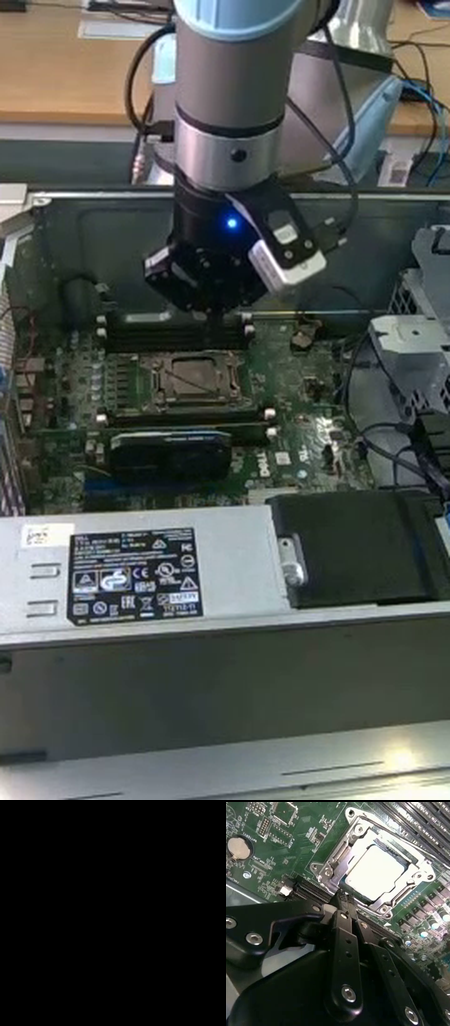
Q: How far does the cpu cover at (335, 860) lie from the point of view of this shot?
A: 16.4cm
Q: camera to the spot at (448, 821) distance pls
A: 14.9cm
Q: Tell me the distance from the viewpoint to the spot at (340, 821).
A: 15.2cm
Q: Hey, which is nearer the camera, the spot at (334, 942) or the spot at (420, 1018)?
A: the spot at (420, 1018)
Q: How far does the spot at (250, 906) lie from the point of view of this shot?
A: 8.3cm
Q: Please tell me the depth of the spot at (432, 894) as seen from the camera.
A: 18.6cm
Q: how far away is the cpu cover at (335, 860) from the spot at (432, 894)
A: 10.2cm
